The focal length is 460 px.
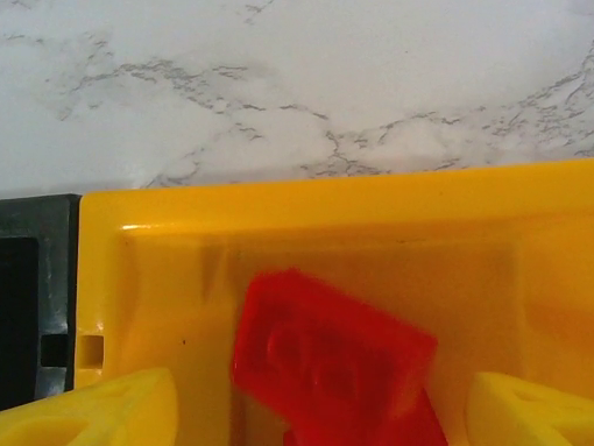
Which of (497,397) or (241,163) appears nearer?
(497,397)

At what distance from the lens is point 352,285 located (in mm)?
163

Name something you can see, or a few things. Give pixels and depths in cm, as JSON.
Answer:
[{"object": "blurred red lego", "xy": [331, 360], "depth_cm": 10.9}, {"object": "yellow bin", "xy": [366, 214], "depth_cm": 9.1}]

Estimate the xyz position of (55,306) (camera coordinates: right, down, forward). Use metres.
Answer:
(-0.054, 0.019, 0.104)

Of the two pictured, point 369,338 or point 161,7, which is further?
point 161,7

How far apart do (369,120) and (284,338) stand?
3.74 inches

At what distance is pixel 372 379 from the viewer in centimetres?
10.6

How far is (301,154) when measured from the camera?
6.98 inches

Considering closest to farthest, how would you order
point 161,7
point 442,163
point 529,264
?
point 529,264, point 442,163, point 161,7

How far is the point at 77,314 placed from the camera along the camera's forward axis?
0.334 ft

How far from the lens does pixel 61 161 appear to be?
0.662 ft

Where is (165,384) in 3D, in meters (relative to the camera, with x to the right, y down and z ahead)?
(-0.025, 0.031, 0.089)

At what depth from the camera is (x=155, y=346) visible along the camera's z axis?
111mm

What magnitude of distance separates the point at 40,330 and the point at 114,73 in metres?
0.132

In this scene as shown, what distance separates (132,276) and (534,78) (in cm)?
14.9

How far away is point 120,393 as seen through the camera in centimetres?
8.1

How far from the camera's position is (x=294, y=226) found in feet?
0.308
